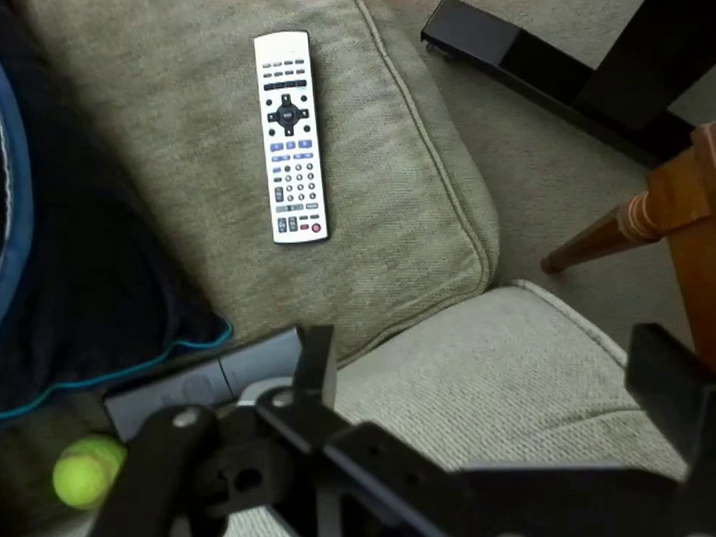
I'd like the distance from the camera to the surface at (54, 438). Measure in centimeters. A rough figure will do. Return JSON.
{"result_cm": 53}
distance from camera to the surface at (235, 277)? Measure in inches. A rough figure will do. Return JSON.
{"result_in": 20}
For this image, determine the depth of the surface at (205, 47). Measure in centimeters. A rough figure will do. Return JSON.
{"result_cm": 54}
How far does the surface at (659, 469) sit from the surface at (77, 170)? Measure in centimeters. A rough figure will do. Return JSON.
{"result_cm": 44}
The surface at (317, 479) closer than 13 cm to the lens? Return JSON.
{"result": true}
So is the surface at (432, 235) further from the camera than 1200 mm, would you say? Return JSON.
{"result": false}
